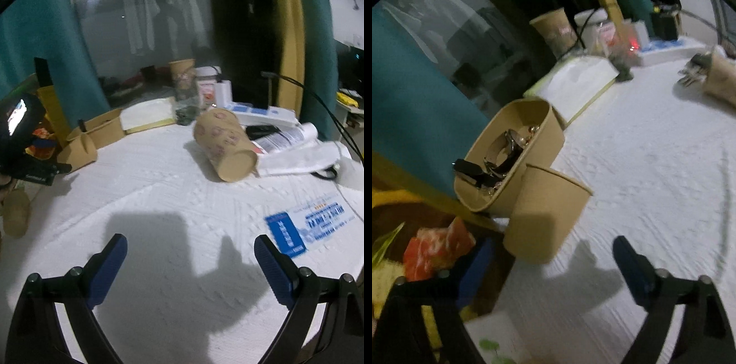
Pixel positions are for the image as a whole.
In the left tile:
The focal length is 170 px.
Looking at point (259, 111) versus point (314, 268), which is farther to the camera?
point (259, 111)

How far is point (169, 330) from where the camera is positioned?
0.343 ft

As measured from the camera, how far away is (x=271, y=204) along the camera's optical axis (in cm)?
17.8

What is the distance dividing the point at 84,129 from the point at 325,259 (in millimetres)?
555

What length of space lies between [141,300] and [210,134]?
0.655 feet

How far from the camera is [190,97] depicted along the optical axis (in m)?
0.422

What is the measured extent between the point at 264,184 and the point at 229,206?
0.193ft

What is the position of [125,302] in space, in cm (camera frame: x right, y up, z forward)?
(-5.5, -11.4, 12.9)

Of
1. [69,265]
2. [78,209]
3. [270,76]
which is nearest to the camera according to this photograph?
[69,265]

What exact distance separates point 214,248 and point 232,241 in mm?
19

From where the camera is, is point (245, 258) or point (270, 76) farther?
point (270, 76)

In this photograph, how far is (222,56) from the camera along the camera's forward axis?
2.608 ft

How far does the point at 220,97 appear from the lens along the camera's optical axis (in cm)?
33.5

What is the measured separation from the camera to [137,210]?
216mm

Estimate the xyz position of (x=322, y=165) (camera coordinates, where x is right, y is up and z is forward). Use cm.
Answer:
(20.1, 2.5, 18.6)

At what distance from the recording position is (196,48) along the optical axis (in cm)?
74.8

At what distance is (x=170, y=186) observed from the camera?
0.776 feet
